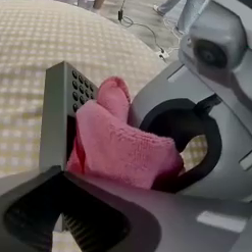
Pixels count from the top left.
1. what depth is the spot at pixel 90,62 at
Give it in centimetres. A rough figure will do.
Looks like 32 centimetres.
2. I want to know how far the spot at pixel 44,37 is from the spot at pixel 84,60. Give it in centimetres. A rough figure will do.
Roughly 12 centimetres.
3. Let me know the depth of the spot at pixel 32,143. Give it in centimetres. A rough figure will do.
Looks like 22 centimetres.
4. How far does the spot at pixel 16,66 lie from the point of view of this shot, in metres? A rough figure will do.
That's 0.24 metres.
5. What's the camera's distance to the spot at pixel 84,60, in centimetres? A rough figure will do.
Close to 32 centimetres.
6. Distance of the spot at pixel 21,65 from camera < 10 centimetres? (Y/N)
N
